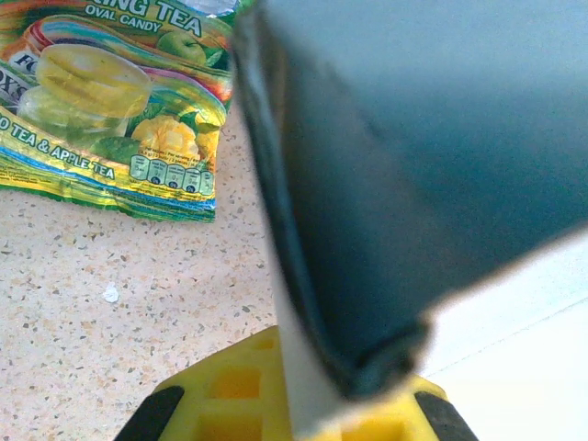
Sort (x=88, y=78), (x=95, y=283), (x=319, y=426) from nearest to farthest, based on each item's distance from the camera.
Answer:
(x=319, y=426)
(x=88, y=78)
(x=95, y=283)

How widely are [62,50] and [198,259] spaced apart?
0.399 ft

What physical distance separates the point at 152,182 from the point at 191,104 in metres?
0.04

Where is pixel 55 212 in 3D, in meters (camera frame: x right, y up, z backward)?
(-0.124, 0.004, -0.184)

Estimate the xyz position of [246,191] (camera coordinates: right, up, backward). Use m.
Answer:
(-0.029, 0.017, -0.217)

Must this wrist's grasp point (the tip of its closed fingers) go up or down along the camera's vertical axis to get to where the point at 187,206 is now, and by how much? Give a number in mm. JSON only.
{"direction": "up", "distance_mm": 41}

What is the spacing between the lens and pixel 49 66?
6.37 inches

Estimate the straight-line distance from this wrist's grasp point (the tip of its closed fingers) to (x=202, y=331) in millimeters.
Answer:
123

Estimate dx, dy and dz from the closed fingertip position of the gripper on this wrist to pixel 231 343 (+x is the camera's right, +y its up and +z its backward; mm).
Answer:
(-37, -36, -111)

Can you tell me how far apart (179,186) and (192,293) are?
0.208 ft

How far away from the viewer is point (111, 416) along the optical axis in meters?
0.18

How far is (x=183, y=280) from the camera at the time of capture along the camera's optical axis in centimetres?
20.0

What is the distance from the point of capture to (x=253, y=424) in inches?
2.26

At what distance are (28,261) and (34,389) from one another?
6.2cm

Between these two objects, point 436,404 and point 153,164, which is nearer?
point 436,404

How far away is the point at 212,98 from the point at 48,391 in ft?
0.55

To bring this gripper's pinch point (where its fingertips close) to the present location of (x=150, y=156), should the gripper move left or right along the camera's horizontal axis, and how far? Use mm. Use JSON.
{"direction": "left", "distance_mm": 69}

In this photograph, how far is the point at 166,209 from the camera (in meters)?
0.18

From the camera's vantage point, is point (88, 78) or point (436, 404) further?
point (88, 78)

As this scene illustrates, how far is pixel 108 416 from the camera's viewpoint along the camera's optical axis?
18.1cm

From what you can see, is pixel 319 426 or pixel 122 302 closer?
pixel 319 426

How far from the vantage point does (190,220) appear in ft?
0.62

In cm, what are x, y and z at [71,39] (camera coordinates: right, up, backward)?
(-10.5, 8.5, -16.7)

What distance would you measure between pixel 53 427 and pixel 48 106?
15.4cm

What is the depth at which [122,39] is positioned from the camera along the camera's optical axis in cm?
17.1

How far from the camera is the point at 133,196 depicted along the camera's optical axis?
17.9cm

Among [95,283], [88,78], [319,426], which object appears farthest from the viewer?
[95,283]
